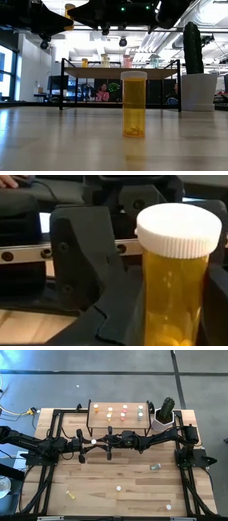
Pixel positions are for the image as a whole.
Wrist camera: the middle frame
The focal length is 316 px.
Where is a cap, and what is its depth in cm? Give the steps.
Location: (180, 233)
Opposite edges: (137, 227), (220, 234)
Size in pixels = sqrt((220 - 137)^2 + (234 - 227)^2) = 83 px
Real size ≈ 2.5 cm
Depth = focal length * real size / size in pixels = 316 * 2.5 / 83 = 9.5 cm
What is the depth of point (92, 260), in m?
0.149
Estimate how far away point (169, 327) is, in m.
0.100
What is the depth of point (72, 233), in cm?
15.7
